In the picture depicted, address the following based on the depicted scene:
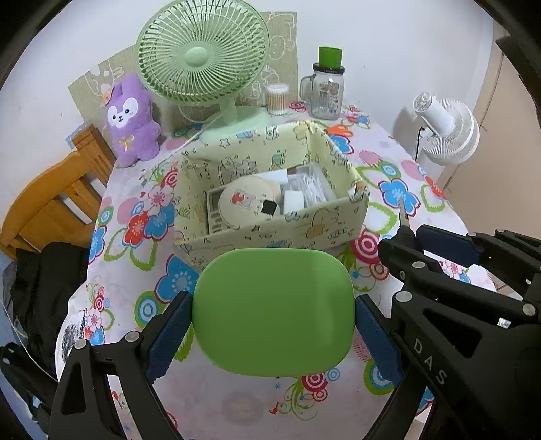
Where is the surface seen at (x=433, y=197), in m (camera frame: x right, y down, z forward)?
(0.312, -0.076, 0.311)

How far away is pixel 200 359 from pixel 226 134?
41.0cm

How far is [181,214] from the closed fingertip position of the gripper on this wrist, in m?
0.128

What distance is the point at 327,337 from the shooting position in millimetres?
98

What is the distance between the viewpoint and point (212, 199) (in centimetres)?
29.4

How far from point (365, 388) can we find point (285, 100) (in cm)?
58.3

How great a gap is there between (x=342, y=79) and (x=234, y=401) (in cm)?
60.8

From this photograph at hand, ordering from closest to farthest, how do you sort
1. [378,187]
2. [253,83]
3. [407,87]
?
1. [378,187]
2. [253,83]
3. [407,87]

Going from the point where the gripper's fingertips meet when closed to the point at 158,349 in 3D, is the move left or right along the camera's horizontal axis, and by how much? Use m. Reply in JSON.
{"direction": "left", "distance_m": 0.047}

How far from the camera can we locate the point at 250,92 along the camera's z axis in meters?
0.464

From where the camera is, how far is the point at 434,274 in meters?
0.073

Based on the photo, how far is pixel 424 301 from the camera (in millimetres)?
62

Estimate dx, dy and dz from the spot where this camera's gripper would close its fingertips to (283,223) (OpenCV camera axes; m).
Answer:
(0.010, -0.046, 0.053)

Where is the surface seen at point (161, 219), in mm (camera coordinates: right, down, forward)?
(-189, -29, 318)

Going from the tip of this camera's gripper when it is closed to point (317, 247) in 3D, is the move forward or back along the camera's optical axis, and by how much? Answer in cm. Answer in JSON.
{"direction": "forward", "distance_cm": 11.6}

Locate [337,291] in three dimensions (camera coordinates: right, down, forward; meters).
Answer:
(0.036, 0.030, 0.108)

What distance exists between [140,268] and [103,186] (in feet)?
1.514

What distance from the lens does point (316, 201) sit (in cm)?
25.1

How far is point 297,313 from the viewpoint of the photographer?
10.3 centimetres

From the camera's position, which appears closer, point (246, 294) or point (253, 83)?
point (246, 294)

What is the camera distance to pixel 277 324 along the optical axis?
0.101 metres

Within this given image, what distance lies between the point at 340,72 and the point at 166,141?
458 millimetres

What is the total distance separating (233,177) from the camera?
0.303 m

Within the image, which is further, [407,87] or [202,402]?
[407,87]

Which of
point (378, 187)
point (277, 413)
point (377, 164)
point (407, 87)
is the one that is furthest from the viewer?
point (407, 87)

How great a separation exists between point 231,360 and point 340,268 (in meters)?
0.080

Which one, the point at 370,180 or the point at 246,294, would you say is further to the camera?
the point at 370,180
